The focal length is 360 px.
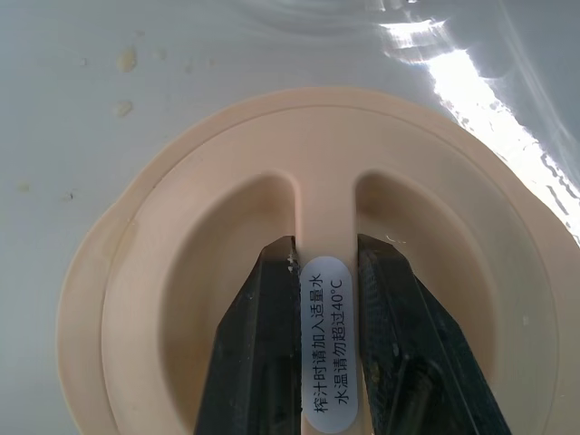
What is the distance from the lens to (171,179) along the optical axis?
0.097 m

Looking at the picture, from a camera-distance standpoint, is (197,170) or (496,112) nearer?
(197,170)

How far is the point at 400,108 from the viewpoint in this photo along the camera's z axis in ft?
0.349

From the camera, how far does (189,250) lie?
0.093m

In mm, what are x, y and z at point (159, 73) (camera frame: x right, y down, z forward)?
(-43, -49, 121)

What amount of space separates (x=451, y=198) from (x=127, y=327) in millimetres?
90

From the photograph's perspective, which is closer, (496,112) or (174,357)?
(174,357)

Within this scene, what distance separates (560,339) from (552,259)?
0.020 meters

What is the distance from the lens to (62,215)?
0.108m

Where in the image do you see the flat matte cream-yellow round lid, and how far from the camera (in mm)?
(226, 272), 105 mm

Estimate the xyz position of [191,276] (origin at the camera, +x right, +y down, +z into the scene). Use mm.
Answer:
(-25, 15, 95)

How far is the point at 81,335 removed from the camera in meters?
0.087

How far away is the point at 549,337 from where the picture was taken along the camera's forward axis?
0.090 meters

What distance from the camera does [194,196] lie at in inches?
3.72

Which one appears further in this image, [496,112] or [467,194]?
[496,112]

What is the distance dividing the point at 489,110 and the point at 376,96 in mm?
48

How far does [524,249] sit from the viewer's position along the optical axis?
95mm

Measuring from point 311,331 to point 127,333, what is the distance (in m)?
0.044
